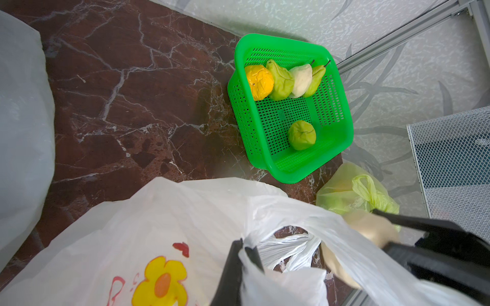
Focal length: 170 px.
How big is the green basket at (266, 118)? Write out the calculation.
Real size ≈ 26.8 cm
Edge pixels: (269, 36), (311, 172)
Size in the image = √((311 - 269)² + (172 - 36)²) = 142 px
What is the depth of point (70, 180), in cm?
21.3
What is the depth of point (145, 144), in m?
0.27
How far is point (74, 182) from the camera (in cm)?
21.5
